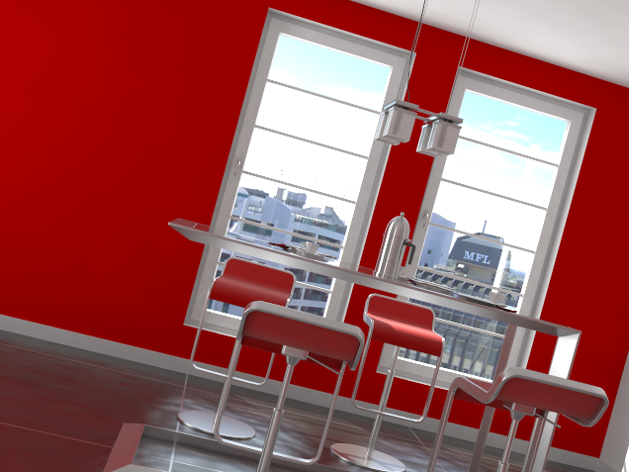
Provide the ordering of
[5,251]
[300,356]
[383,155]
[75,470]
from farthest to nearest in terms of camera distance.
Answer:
[383,155]
[5,251]
[75,470]
[300,356]

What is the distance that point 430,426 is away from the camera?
5838mm

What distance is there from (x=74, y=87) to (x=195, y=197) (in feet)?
3.28

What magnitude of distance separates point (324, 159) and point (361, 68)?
0.65 metres

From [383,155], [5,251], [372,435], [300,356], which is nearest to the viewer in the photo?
[300,356]

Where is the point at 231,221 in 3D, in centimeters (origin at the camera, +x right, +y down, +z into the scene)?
(-54, -10, 578)

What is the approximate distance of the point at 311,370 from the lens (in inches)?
226

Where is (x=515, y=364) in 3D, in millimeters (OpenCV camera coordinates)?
(1394, 891, 6019)

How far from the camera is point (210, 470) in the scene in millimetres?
3779

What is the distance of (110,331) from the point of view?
18.4 ft

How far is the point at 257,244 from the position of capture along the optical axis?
3436 mm

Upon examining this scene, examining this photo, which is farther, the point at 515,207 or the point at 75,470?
the point at 515,207

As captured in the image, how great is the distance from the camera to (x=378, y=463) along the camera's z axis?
4.59 m

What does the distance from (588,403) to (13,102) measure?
4021 millimetres

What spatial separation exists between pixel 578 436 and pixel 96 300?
11.0 ft

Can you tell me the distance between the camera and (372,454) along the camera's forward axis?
15.3 ft

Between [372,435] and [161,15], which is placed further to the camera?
[161,15]

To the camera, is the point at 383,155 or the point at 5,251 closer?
the point at 5,251

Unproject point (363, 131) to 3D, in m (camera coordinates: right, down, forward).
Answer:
(0.33, -0.70, 5.85)

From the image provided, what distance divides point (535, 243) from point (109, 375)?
9.71 ft

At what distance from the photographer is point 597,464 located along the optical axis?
596 cm

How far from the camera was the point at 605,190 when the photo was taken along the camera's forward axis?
592cm

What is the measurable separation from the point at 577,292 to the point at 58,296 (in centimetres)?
342
